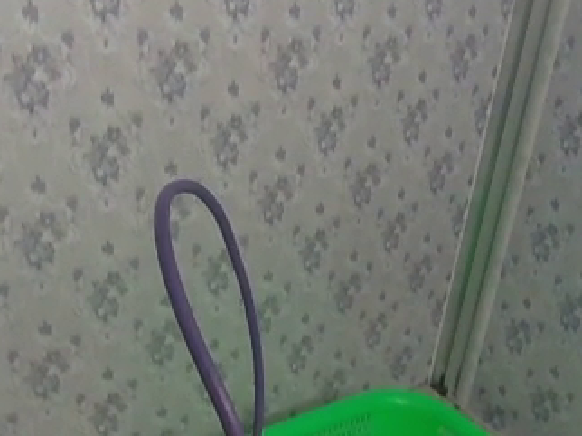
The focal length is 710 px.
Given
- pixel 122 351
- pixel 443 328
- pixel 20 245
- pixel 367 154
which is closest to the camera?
pixel 20 245

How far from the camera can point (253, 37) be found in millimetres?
610

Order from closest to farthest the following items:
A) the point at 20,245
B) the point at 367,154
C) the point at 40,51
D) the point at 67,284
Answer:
the point at 40,51 → the point at 20,245 → the point at 67,284 → the point at 367,154

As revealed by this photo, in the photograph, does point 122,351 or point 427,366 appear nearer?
point 122,351

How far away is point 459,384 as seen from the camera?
0.965 metres

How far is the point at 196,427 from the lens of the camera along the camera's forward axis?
740 millimetres

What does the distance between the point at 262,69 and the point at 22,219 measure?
0.242 meters

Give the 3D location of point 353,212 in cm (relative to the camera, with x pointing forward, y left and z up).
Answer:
(76.3, -6.5, 0.5)

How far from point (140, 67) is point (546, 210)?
512mm

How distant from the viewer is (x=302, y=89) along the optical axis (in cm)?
66.1

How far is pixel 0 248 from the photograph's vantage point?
53.7 centimetres

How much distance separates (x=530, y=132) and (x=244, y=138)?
1.209 feet

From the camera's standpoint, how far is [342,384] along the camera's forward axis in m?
0.864

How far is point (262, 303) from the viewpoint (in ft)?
2.399

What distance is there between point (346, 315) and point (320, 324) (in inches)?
1.47

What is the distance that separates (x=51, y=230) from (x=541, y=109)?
55.8 centimetres

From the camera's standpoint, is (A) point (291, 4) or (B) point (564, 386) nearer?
(A) point (291, 4)

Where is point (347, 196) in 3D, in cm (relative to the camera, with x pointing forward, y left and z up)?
(74.9, -5.8, 2.2)

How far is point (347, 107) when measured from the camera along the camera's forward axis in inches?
27.68

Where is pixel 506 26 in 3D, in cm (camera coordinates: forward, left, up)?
(80.0, -23.4, 20.8)

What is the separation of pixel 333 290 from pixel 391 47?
263 mm

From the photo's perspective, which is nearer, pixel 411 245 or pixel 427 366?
pixel 411 245

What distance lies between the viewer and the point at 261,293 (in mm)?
725
